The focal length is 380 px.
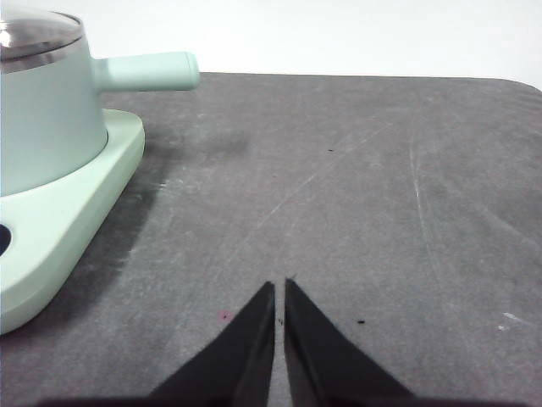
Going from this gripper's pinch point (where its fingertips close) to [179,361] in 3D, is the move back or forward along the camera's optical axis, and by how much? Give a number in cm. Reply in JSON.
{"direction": "forward", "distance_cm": 10.3}

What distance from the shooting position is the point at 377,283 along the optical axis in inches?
11.02

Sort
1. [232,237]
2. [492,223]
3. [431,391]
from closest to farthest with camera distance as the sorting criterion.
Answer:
[431,391] → [232,237] → [492,223]

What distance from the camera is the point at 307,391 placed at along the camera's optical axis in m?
0.082

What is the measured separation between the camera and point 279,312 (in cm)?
25.6

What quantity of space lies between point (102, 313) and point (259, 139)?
11.10 inches

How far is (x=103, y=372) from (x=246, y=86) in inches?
20.07

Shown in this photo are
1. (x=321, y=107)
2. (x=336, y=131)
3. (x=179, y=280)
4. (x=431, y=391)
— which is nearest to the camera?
(x=431, y=391)

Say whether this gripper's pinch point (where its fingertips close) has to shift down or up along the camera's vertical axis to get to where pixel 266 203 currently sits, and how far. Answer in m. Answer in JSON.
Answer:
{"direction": "up", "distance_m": 0.028}

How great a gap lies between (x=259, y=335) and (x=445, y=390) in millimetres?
179

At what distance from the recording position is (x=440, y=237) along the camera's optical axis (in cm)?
32.5

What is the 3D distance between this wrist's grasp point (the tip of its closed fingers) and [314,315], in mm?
28

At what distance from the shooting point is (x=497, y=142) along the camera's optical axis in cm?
48.1

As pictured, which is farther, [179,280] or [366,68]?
[366,68]

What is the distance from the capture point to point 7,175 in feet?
0.849

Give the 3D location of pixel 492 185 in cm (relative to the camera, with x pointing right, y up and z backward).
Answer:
(22.2, 1.8, -39.7)

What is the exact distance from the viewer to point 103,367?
22.2 cm

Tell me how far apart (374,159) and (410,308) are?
21.2 centimetres

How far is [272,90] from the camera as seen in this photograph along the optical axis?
62.2cm

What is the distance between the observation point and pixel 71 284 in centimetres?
27.2

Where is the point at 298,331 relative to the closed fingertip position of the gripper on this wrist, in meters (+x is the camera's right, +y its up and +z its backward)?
(0.004, -0.001, 0.033)

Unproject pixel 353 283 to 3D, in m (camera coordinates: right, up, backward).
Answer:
(0.055, -0.059, -0.279)

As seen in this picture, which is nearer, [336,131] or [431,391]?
[431,391]

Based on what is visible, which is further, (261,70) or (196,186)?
(261,70)

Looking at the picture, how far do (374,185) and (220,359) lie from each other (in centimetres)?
33.6

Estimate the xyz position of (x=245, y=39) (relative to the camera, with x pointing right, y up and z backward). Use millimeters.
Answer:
(-56, 280, -659)

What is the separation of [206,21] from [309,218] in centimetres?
46.5
